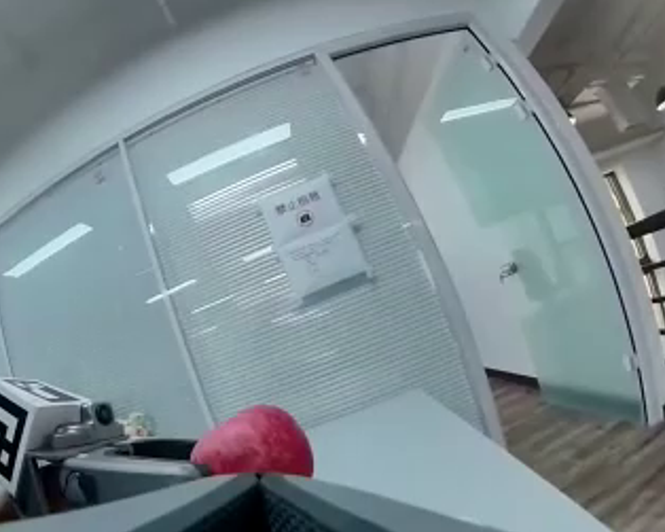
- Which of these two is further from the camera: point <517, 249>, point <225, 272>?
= point <517, 249>
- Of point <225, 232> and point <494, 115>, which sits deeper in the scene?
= point <494, 115>
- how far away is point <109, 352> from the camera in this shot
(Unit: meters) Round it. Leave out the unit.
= 1.2
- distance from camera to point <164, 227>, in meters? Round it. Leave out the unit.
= 1.4
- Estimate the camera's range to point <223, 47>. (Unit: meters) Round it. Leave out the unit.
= 1.6
